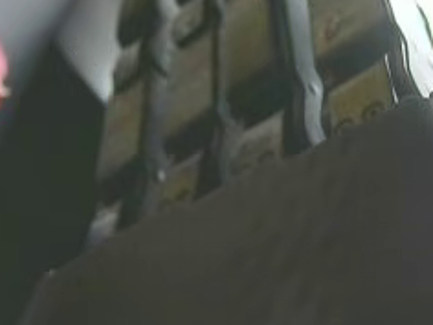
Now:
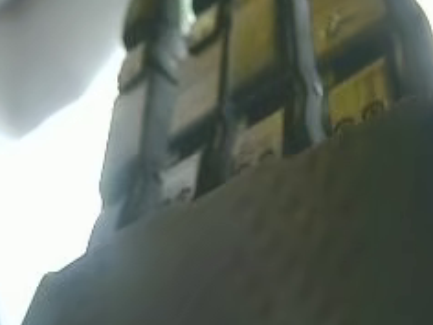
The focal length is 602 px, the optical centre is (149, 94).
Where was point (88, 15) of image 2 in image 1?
out of view
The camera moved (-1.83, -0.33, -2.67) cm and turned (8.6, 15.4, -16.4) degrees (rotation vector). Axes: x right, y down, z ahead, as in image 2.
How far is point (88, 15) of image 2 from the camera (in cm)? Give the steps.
In image 1: out of view, so can't triangulate
Estimated depth ≈ 52.9 cm
